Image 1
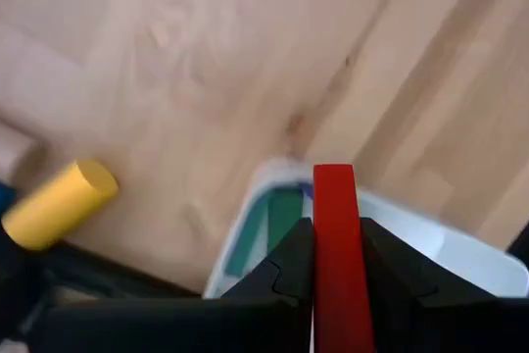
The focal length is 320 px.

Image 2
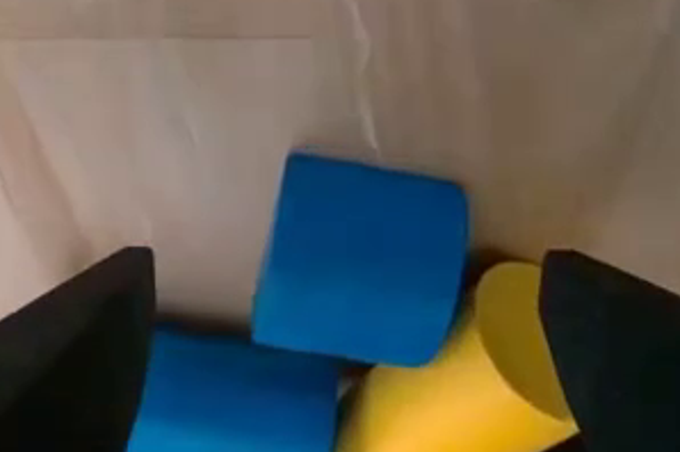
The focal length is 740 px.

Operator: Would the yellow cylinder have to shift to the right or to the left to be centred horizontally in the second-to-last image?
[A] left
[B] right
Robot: [B] right
